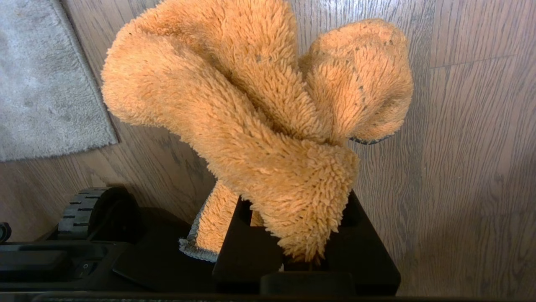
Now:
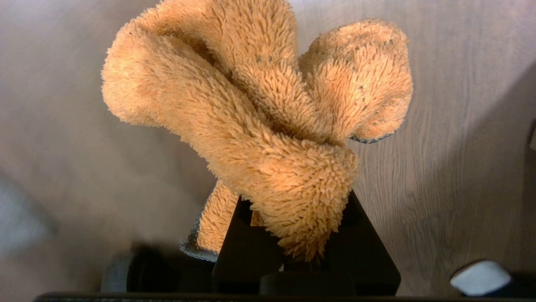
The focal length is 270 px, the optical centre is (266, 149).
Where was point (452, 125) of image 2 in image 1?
out of view
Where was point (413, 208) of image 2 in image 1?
[497, 196]
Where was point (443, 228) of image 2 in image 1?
[521, 231]
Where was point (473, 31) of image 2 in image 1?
out of view
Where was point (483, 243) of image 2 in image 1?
out of view
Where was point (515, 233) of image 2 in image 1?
out of view
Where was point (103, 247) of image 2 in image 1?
[153, 176]
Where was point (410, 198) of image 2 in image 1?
[496, 183]
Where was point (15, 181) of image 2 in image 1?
[97, 71]
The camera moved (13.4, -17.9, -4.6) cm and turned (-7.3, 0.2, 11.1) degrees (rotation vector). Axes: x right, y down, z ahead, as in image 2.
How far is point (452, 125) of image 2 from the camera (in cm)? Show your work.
Match in image 1: out of view, so can't triangulate
Estimated depth ≈ 44.1 cm
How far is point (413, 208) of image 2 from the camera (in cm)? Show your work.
Match in image 1: (497, 196)
Lens distortion: too large to triangulate
Estimated depth ≈ 54.3 cm
